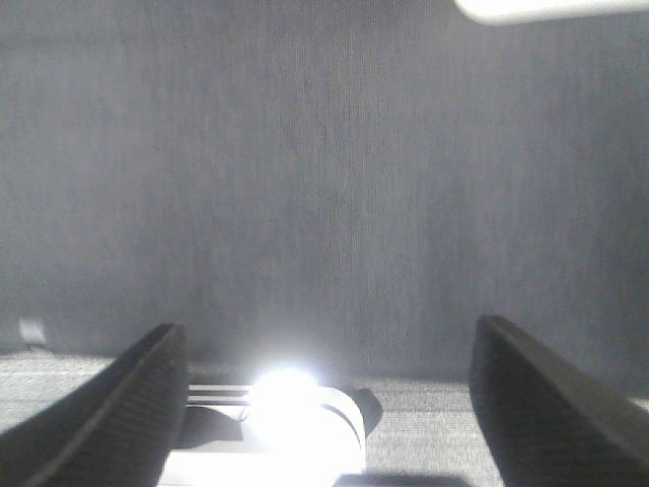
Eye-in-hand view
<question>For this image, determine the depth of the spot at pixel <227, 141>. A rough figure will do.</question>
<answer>The spot at pixel <227, 141> sits about 37 cm away.</answer>
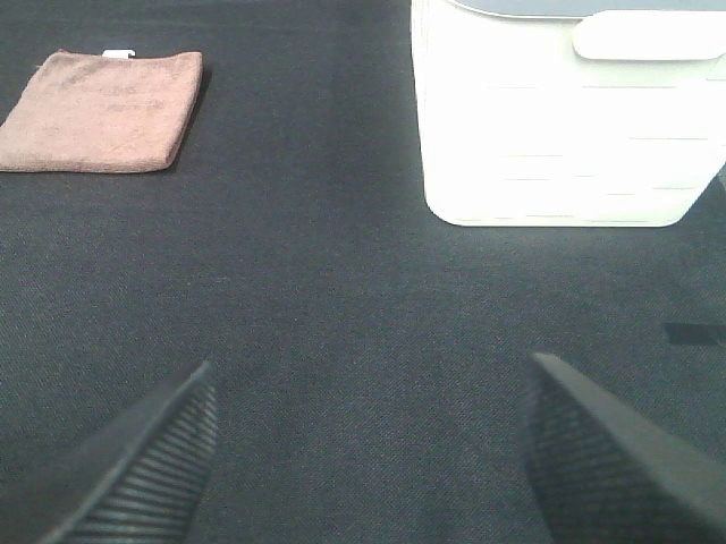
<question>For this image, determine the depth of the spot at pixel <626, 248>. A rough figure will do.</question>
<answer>The spot at pixel <626, 248> sits about 46 cm away.</answer>
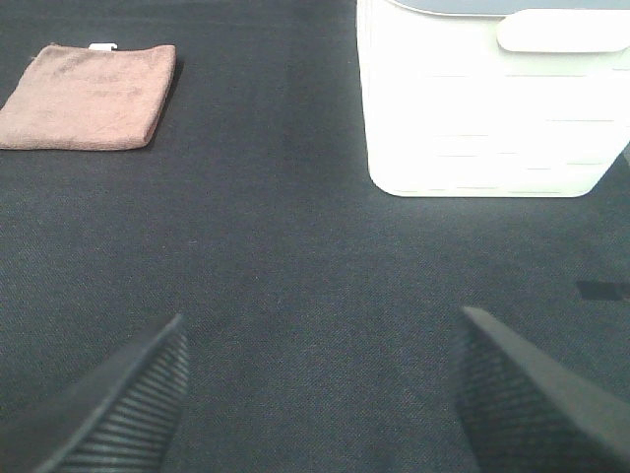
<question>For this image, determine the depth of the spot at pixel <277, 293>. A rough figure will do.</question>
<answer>The spot at pixel <277, 293> sits about 40 cm away.</answer>
